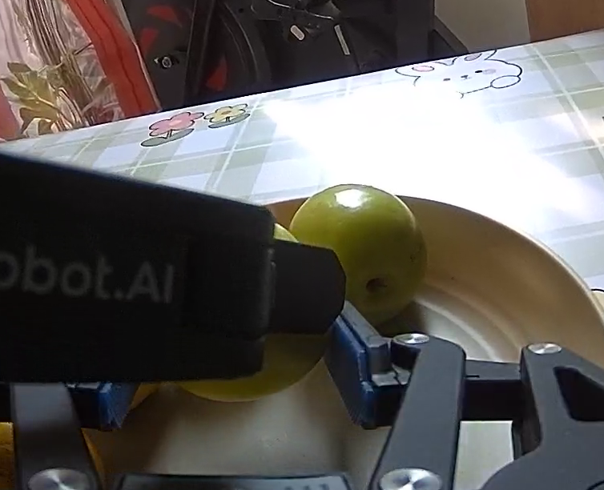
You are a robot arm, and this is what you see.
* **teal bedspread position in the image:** No teal bedspread in this image
* **farther from viewpoint the spot at x=156, y=160 vs the spot at x=466, y=250:** The spot at x=156, y=160
* **can see the plate:** Yes
* **Euclidean distance the spot at x=38, y=17 to the spot at x=445, y=96:** 829mm
